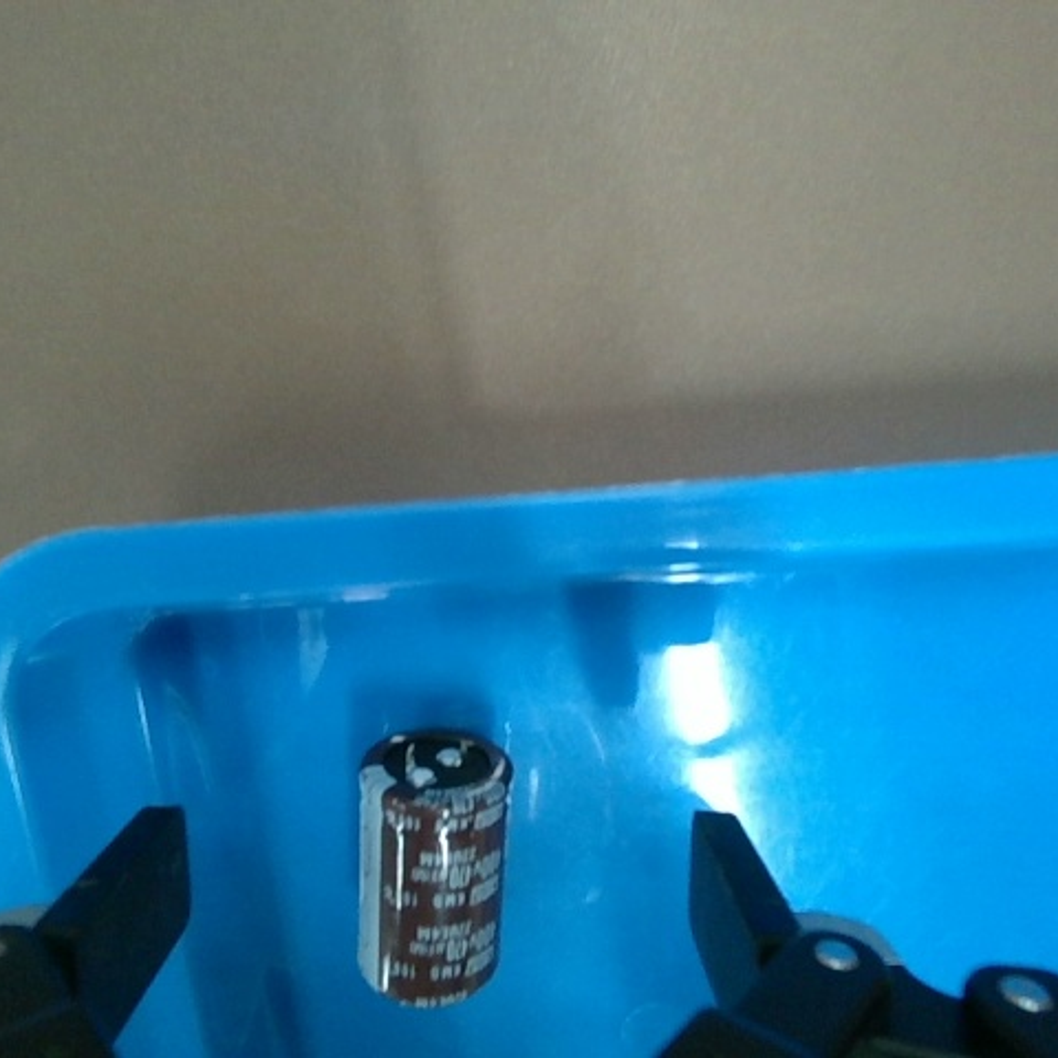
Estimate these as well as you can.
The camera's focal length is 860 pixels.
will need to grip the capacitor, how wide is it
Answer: approximately 0.028 m
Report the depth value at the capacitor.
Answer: approximately 0.160 m
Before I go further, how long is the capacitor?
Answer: approximately 0.053 m
